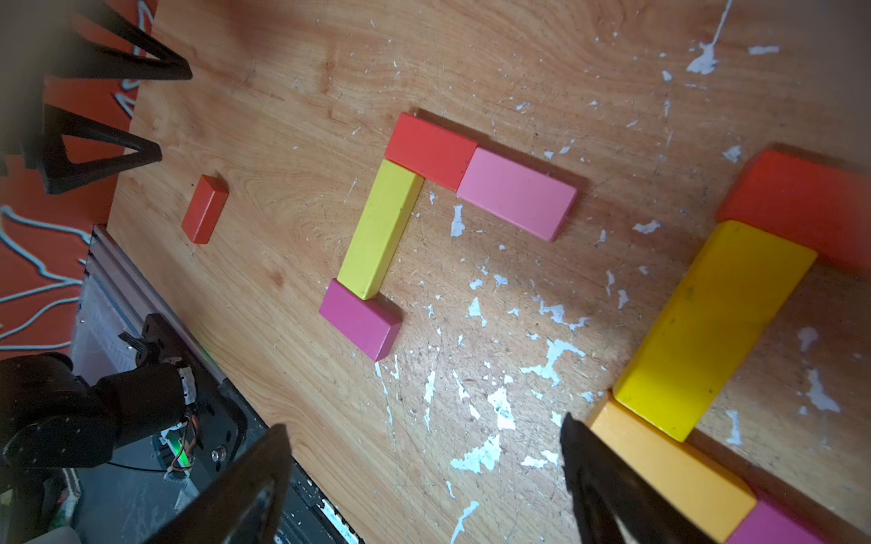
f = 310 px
Weighing the pink block near column 524, row 197 against the red block near column 424, row 148 for camera distance, the nearer is the pink block.
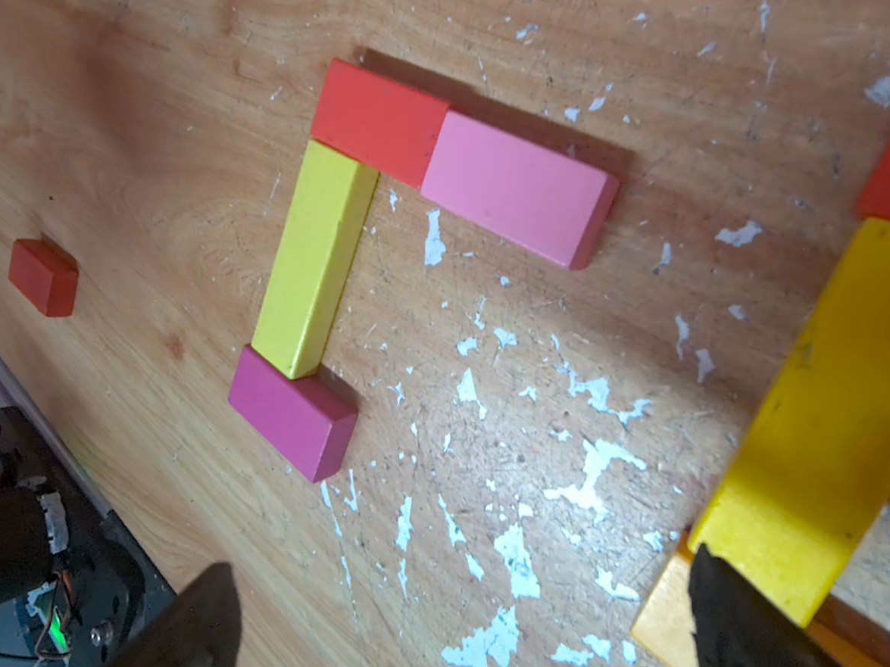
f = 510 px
Weighing the pink block near column 538, row 197 against the red block near column 377, row 121 for camera distance, the nearer is the pink block.
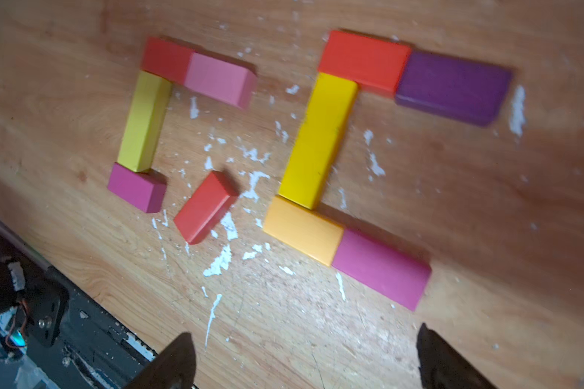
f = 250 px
Weighing the magenta block near column 218, row 79 against the pink block near column 390, row 271 for camera distance, the nearer is the pink block.
